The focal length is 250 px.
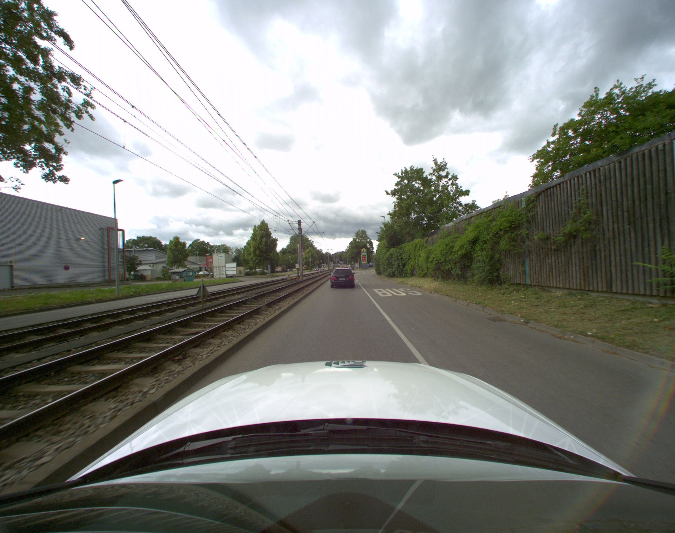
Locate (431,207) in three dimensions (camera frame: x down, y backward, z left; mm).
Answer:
(-5518, -24712, -8693)

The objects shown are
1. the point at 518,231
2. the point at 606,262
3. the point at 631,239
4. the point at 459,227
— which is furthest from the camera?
the point at 459,227

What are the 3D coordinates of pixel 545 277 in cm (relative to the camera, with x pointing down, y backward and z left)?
(38, -788, -635)

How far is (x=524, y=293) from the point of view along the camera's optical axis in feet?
27.1

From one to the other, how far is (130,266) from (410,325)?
71026 millimetres

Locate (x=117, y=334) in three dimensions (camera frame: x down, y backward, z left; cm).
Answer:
(161, -591, 525)

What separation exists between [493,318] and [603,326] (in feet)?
7.84

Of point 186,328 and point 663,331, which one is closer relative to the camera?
point 663,331

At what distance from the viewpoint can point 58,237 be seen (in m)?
28.5

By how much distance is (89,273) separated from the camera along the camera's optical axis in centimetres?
3209

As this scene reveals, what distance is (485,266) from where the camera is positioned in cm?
1032

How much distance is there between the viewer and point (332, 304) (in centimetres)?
1022

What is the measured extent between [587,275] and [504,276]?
10.3 feet

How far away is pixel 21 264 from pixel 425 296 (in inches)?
1502

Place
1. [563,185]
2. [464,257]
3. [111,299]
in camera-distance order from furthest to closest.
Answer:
[111,299]
[464,257]
[563,185]

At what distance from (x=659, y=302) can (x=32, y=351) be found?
500 inches

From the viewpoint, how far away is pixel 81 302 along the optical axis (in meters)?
15.0

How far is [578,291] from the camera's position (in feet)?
23.0

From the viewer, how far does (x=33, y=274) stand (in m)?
26.0

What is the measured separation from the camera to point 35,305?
1313 centimetres

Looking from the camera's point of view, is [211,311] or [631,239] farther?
[211,311]

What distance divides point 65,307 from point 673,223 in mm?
23676

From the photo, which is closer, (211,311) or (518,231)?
(518,231)
